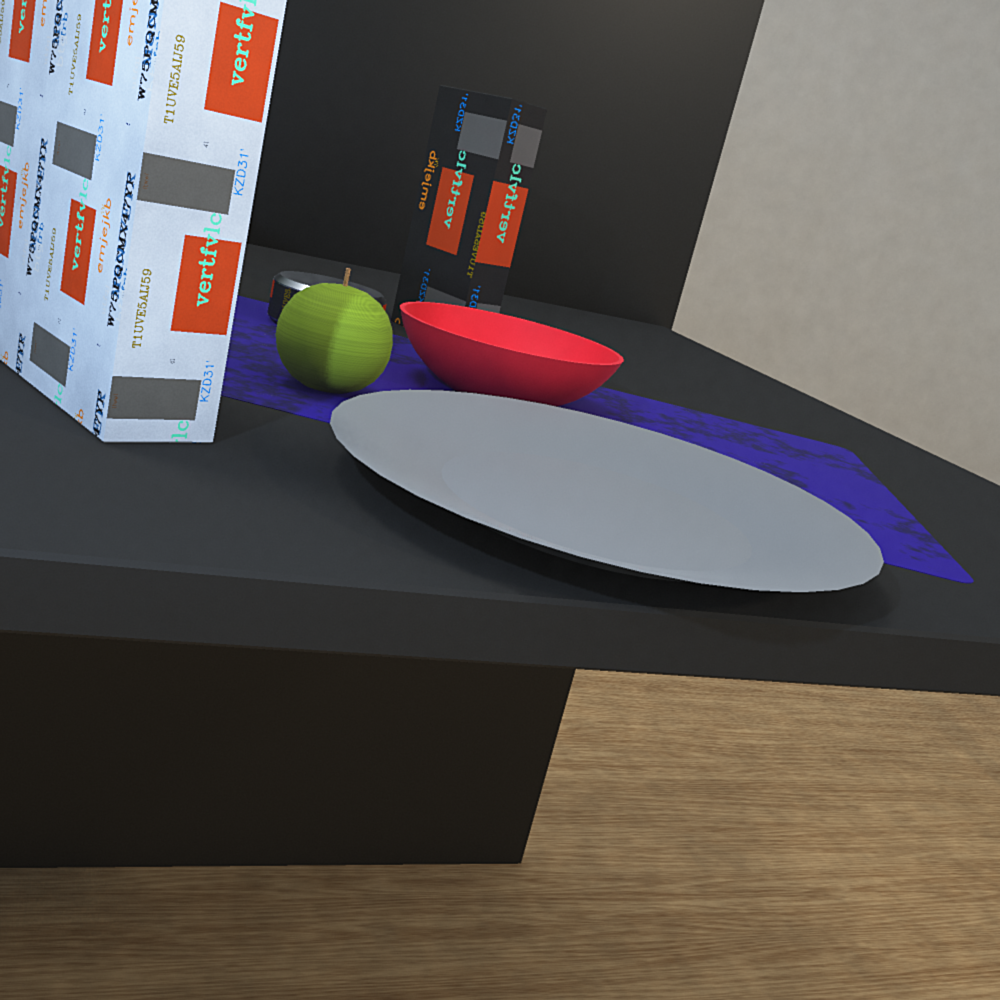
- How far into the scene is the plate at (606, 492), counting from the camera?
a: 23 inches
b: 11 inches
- a
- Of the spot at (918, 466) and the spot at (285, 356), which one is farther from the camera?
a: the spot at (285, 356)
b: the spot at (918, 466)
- b
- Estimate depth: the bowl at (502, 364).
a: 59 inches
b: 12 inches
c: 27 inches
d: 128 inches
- c
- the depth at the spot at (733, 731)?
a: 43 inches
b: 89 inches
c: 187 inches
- b
